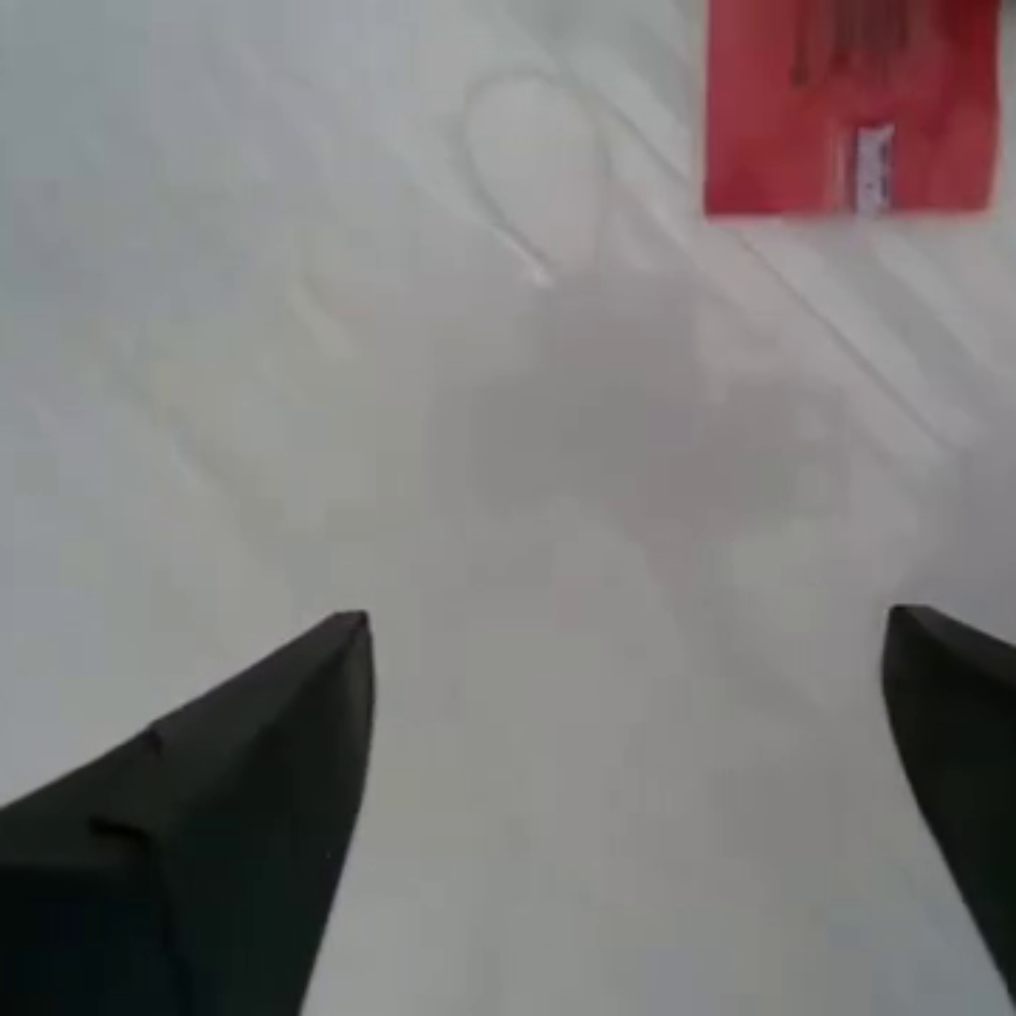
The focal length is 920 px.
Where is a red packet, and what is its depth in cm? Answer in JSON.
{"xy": [853, 103], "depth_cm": 19.6}
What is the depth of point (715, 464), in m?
0.21
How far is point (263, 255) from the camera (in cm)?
21.2
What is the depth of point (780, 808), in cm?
22.6
